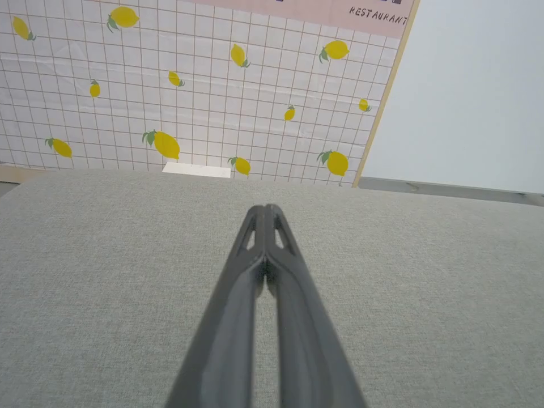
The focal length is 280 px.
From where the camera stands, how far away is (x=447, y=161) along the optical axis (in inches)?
49.57

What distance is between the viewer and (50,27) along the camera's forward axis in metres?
0.681

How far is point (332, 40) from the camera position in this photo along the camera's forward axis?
0.796 m

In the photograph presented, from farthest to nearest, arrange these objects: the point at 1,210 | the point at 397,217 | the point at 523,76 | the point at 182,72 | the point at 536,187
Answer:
the point at 536,187
the point at 523,76
the point at 182,72
the point at 397,217
the point at 1,210

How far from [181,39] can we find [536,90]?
1.374 m

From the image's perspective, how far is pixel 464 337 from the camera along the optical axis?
254 mm

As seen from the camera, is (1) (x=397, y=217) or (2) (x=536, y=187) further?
(2) (x=536, y=187)

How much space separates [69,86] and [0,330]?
0.837 m

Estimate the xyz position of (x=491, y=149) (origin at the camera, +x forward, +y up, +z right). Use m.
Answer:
(1.250, 0.241, 0.961)

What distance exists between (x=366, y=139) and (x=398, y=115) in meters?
0.259

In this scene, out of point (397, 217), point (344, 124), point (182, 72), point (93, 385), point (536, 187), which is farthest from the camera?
point (536, 187)

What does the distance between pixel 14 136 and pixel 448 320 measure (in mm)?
1202

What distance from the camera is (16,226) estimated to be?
11.20 inches

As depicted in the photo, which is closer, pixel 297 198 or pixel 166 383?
pixel 166 383

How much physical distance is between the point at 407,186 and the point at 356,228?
108.1 cm

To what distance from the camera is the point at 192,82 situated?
0.811 m

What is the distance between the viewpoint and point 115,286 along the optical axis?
239 millimetres

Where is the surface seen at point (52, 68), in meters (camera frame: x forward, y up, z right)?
(0.737, 0.394, -0.635)

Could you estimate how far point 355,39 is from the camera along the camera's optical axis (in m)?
0.802

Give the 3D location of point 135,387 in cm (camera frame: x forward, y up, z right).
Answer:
(17.8, -12.1, -9.0)

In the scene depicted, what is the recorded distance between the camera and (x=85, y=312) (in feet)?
0.705

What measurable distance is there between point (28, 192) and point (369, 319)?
0.435 m

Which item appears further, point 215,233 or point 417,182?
point 417,182
